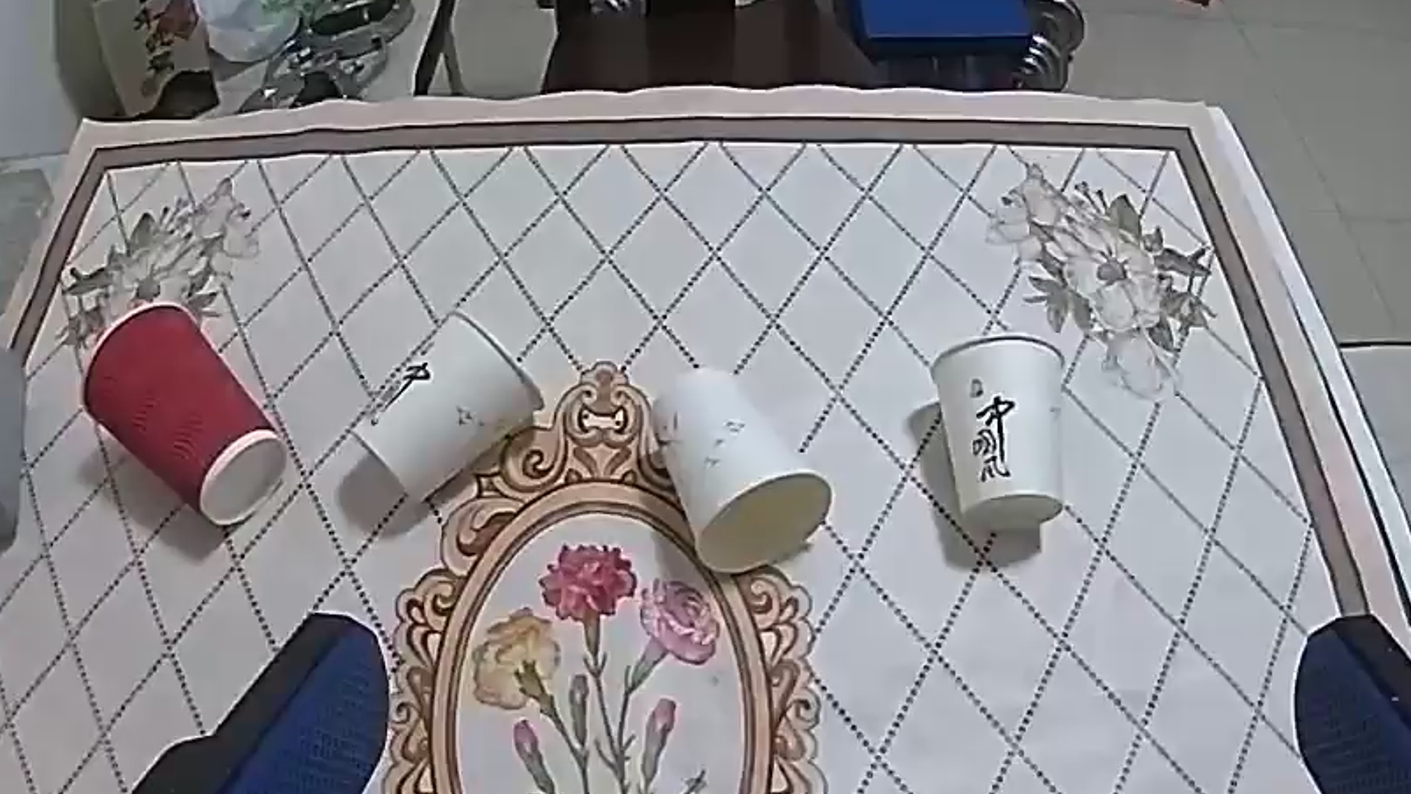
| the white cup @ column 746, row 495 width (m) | 0.059 |
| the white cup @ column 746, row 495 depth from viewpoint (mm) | 510 |
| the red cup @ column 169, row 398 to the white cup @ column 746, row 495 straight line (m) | 0.318 |
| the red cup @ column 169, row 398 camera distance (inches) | 19.8 |
